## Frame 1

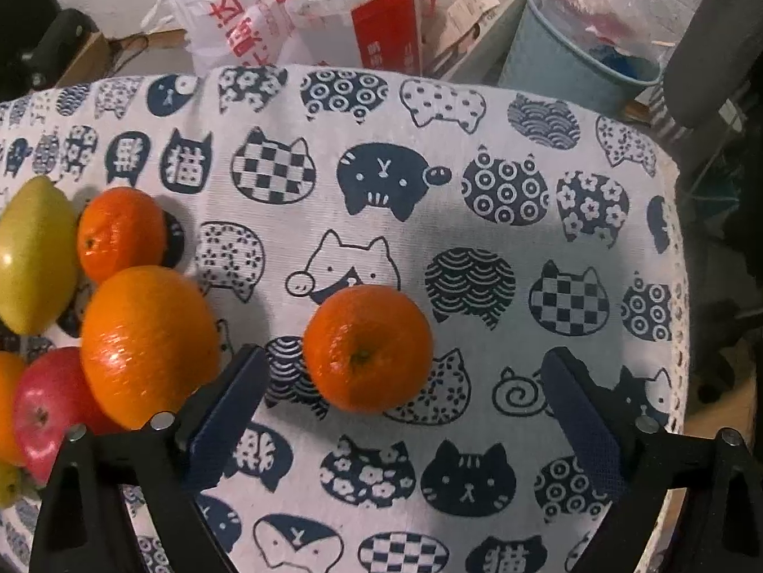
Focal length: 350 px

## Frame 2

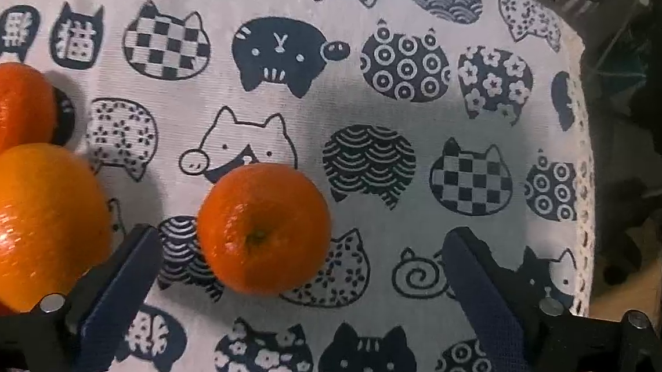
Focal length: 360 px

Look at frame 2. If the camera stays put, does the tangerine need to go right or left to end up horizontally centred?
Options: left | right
right
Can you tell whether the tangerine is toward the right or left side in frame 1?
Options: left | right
left
